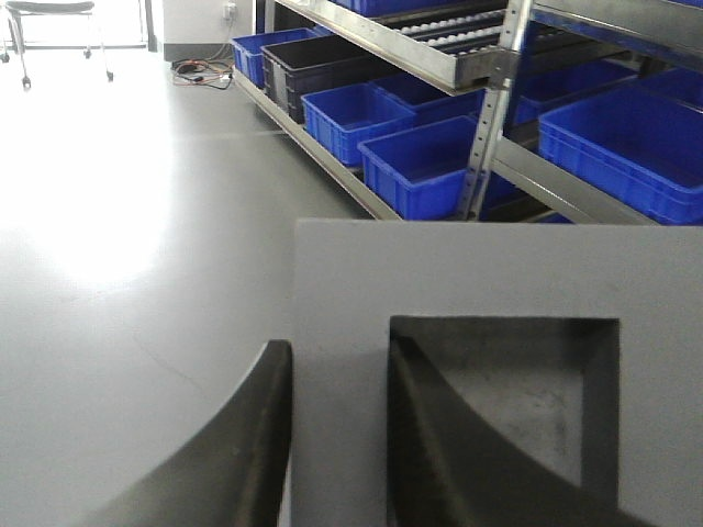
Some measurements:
Looking at this photo, is the point at [21, 175] or the point at [112, 100] farther from where the picture was taken? -> The point at [112, 100]
Say the depth of the point at [345, 455]. (in m) -> 0.11 m
Now find how far the point at [31, 194] is from the point at [315, 254]. (in m) -> 2.33 m
is the point at [237, 132] further away than 1.6 m from cam -> Yes
What depth would a depth sensor at the camera report for the point at [99, 290], in m? -> 1.68 m
From the camera's point of view, which is nearer: the point at [315, 254] or the point at [31, 194]? -> The point at [315, 254]
